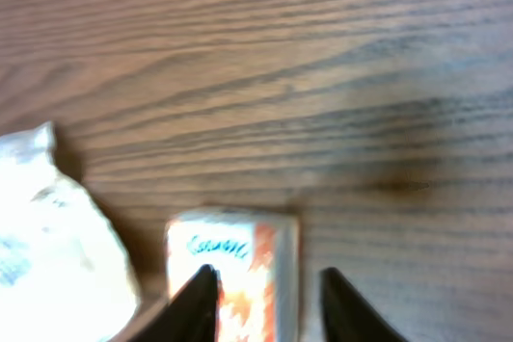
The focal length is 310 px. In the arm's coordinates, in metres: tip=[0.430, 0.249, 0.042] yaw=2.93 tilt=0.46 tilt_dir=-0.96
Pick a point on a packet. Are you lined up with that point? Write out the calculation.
Packet: at (240, 240)
Where the gripper would land: (314, 234)
Error right in the picture ≈ -0.021 m
Error up in the picture ≈ 0.005 m
Picture right, in the arm's axes = (cos(yaw), sin(yaw)) = (cos(2.93), sin(2.93)) = (-0.978, 0.210)
Picture up, in the arm's axes = (-sin(yaw), cos(yaw)) = (-0.210, -0.978)
Move = error right × picture right + error up × picture up = -0.021 × (-0.978, 0.210) + 0.005 × (-0.210, -0.978) = (0.019, -0.009) m
Target = tip + move = (0.430, 0.249) + (0.019, -0.009) = (0.449, 0.240) m
Distance to move = √(0.019² + (-0.009)²) = 0.021 m
Lined up (within 0.02 m)? 0.021 ≥ 0.02, so no
